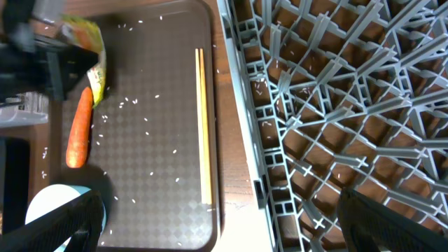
Along the camera's viewing axis, the light-blue cup is thirteen inches out.
With the gripper as reference, the light-blue cup sits to the left.
